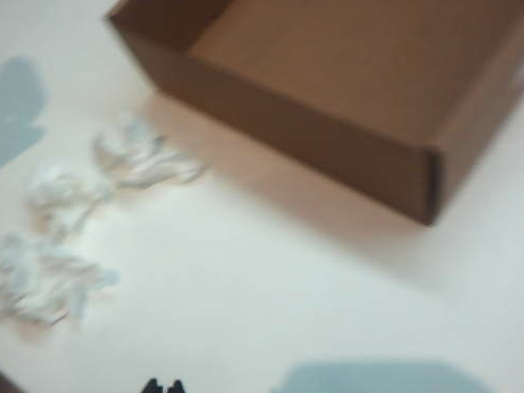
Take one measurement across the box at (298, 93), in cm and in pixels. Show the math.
Actual size ≈ 19.2 cm
Edge pixels: (169, 93), (520, 93)
Size in the image = 520 − 169 = 351 px
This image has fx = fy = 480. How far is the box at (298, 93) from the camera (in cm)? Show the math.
Depth = focal length × actual size ÷ size in the image = 480 × 19.2 ÷ 351 = 26.3 cm
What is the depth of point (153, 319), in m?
0.250
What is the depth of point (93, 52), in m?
0.375
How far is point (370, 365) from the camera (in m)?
0.204
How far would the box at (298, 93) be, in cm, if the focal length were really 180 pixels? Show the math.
Depth = focal length × actual size ÷ size in the image = 180 × 19.2 ÷ 351 = 9.8 cm
